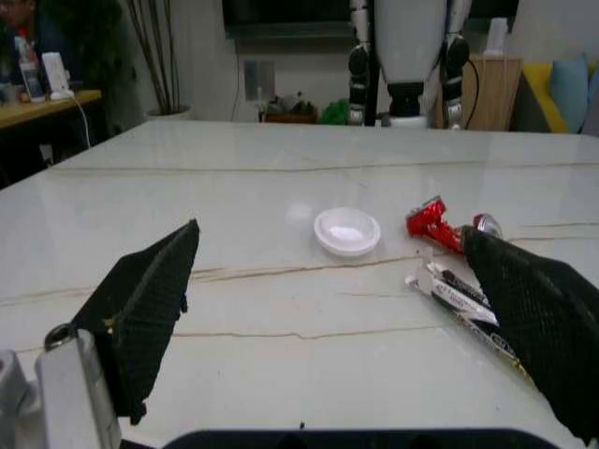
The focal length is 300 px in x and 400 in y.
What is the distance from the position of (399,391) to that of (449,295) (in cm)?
10.3

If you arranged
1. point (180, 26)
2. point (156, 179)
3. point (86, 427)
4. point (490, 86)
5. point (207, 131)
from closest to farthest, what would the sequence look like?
point (86, 427), point (156, 179), point (207, 131), point (490, 86), point (180, 26)

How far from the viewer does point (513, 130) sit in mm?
2084

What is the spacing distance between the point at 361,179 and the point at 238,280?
31.9 centimetres

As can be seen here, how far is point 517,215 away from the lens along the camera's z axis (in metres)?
0.47

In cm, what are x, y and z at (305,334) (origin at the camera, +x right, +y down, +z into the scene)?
(1.0, 8.3, 30.3)

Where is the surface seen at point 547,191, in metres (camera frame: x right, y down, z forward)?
(0.443, -0.043, 0.524)

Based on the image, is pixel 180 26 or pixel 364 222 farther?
pixel 180 26

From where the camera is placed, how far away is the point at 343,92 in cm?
240.0

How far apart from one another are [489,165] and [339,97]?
1922 mm

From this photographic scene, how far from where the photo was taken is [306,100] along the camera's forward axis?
2485 mm

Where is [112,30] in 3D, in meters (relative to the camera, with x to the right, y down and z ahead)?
(-1.544, -1.225, 2.523)

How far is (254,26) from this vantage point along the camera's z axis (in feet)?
7.34

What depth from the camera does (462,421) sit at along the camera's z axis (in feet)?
0.76

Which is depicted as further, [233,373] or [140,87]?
[140,87]

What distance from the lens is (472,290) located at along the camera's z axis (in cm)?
30.3

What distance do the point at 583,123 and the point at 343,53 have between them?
154.1 centimetres

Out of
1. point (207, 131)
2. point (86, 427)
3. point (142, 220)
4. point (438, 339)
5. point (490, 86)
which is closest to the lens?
point (86, 427)

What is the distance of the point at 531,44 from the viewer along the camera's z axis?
2002 millimetres

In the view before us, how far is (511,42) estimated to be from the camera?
202.2 centimetres

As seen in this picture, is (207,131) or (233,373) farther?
(207,131)

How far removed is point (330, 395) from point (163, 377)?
0.15m
